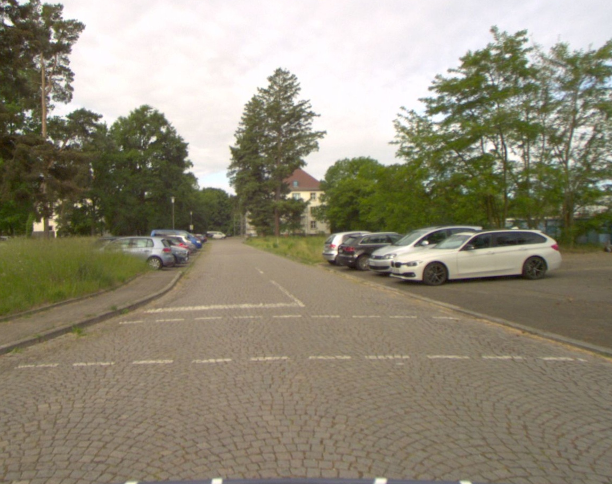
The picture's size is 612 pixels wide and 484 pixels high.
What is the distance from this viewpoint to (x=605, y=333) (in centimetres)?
860

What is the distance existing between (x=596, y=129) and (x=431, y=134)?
6.36 m

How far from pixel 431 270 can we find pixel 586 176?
561 inches

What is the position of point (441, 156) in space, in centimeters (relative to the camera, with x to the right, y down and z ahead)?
(564, -376, 2281)

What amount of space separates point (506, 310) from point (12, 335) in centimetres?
940

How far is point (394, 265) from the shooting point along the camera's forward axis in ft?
48.3

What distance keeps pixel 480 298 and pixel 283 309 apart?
4988mm

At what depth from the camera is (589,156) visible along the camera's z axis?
2676 centimetres

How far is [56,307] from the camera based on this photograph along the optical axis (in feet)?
30.8

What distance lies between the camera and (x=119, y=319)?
30.4 feet

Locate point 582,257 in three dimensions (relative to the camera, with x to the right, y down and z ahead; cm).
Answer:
(1180, 67, 2415)

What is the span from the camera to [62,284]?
10.6 meters

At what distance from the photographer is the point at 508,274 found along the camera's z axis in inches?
570

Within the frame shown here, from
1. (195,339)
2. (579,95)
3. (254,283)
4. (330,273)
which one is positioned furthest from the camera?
(579,95)

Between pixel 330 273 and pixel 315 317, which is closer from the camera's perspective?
pixel 315 317

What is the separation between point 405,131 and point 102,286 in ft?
57.8

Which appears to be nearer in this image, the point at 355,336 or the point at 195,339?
the point at 195,339

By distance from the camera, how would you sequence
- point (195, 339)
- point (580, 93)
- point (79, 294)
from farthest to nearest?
1. point (580, 93)
2. point (79, 294)
3. point (195, 339)

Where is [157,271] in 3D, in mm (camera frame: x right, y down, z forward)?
(-6229, 1200, 19217)

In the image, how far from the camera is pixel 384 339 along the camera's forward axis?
791 cm

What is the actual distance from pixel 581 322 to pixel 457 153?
1474cm

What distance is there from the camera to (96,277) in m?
12.1

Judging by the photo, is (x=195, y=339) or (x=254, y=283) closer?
(x=195, y=339)
